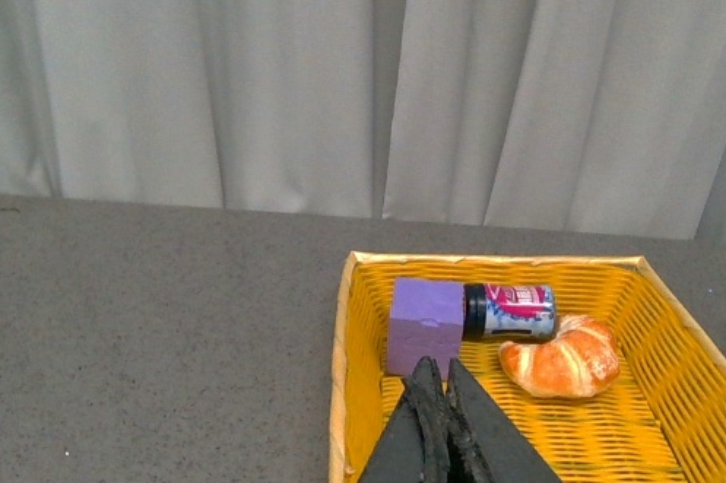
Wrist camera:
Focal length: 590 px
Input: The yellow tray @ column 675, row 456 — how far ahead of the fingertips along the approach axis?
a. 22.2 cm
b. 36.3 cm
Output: a
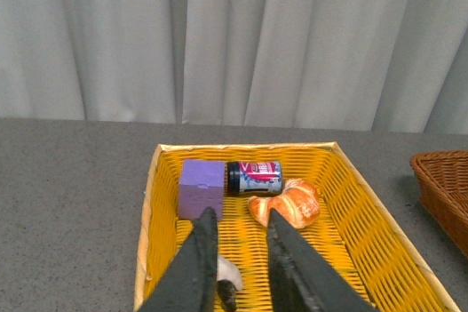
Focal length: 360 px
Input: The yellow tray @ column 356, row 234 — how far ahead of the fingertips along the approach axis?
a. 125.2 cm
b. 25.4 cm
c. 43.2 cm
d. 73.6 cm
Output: b
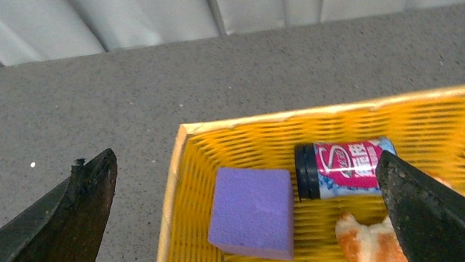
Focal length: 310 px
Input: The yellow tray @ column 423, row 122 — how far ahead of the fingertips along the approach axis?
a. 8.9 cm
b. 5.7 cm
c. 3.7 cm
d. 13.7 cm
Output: d
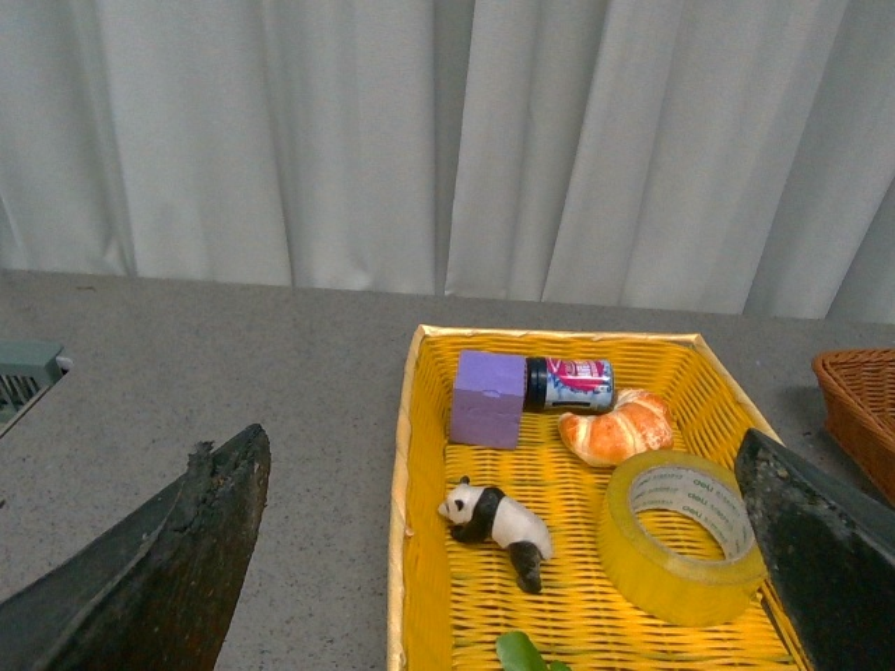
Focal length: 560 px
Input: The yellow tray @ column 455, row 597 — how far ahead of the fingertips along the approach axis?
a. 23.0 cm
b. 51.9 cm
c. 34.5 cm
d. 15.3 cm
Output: d
